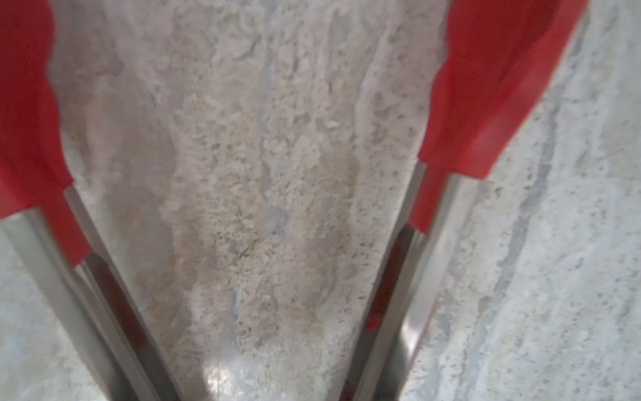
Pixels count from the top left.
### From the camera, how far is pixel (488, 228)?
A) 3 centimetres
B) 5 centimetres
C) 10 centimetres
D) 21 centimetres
C)

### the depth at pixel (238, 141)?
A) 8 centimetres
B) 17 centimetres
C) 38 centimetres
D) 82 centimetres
A)

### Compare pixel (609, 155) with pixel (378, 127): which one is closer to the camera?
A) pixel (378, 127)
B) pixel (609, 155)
A)

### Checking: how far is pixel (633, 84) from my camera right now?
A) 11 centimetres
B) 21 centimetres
A)

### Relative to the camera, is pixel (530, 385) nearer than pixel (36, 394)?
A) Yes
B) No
B)

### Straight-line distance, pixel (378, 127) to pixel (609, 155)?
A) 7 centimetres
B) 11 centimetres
A)

